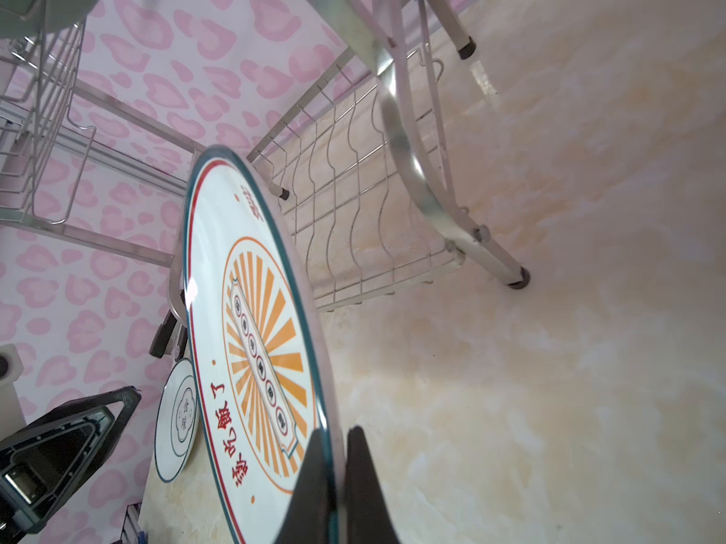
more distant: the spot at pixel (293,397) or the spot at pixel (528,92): The spot at pixel (528,92)
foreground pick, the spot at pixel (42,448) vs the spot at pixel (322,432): The spot at pixel (322,432)
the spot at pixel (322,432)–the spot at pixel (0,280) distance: 84 cm
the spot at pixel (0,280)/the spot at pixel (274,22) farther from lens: The spot at pixel (0,280)
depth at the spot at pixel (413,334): 28 cm
